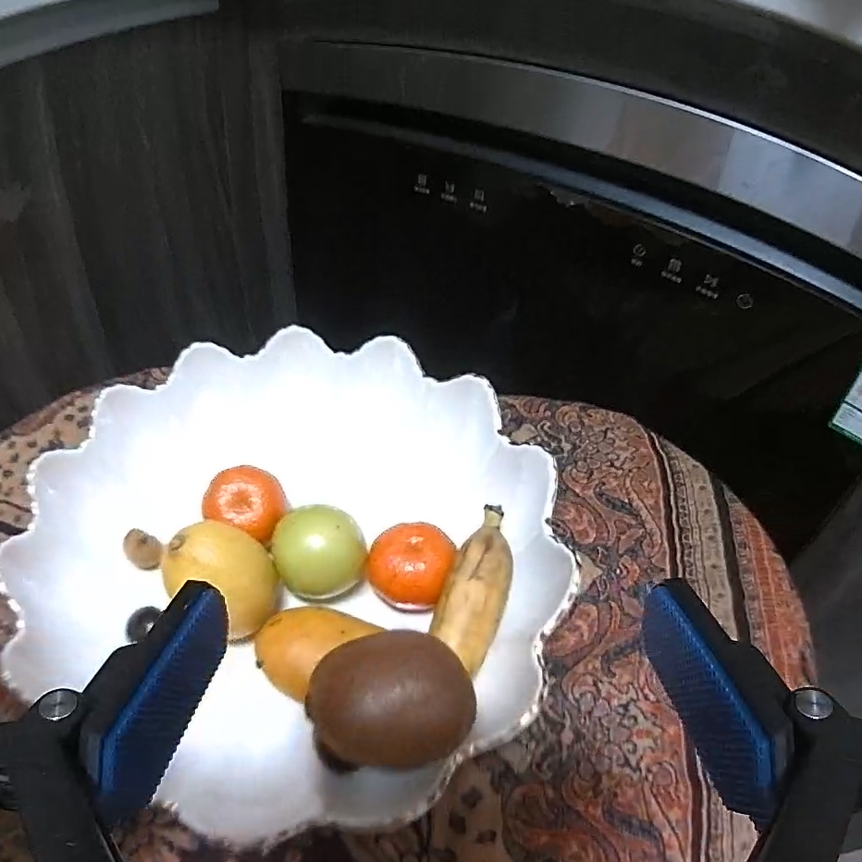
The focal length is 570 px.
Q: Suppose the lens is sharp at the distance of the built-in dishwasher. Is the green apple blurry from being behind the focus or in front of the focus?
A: In front of the focus
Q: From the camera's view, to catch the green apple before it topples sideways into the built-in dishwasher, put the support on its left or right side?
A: Right
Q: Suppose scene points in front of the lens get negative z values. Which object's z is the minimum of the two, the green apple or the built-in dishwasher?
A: The built-in dishwasher
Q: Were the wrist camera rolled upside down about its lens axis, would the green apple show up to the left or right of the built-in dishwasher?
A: Right
